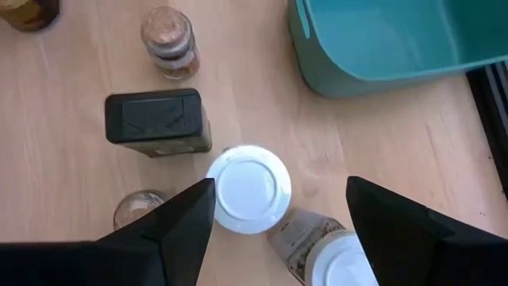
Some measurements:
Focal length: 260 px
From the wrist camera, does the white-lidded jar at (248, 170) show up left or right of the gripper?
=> left
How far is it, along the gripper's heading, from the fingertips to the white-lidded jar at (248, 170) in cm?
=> roughly 1.9 cm
